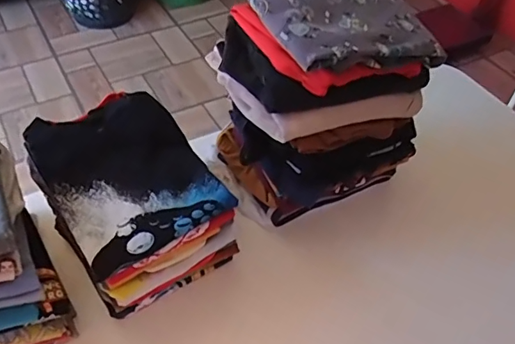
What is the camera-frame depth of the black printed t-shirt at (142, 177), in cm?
56.4
